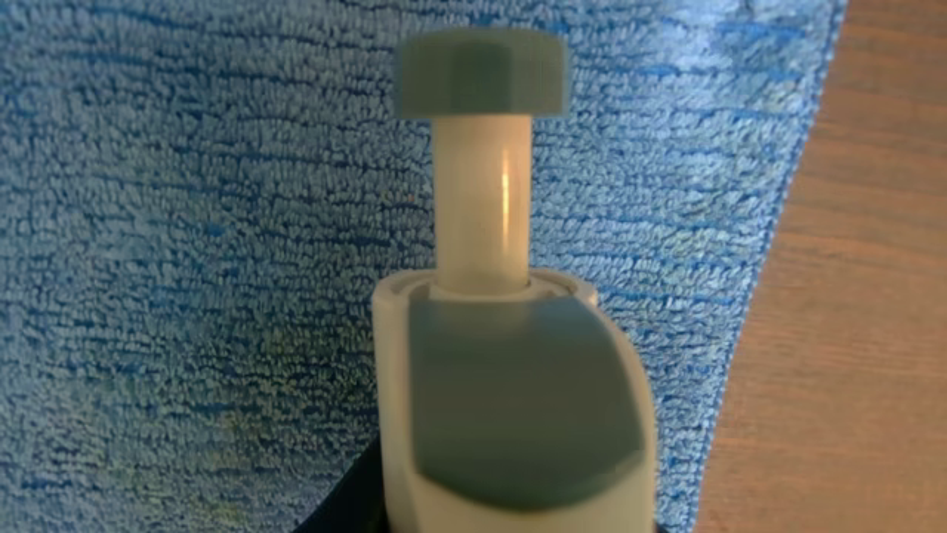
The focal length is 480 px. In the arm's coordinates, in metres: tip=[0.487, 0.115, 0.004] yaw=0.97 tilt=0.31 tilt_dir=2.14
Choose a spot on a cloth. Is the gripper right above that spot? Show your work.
Cloth: pixel (218, 200)
Spot straight below the gripper: (461, 425)
Error right in the image ≈ -0.046 m
Error up in the image ≈ 0.048 m
Image right, in the arm's axes = (cos(yaw), sin(yaw)) = (cos(0.97), sin(0.97)) = (0.565, 0.825)
Image up, in the arm's axes = (-sin(yaw), cos(yaw)) = (-0.825, 0.565)
Move = error right * image right + error up * image up = -0.046 * (0.565, 0.825) + 0.048 * (-0.825, 0.565) = (-0.066, -0.011) m
New position = tip + move = (0.487, 0.115) + (-0.066, -0.011) = (0.421, 0.104) m
Length of the move = sqrt((-0.066)^2 + (-0.011)^2) = 0.067 m
Lined up (within 0.02 m)? 0.067 >= 0.02, so no
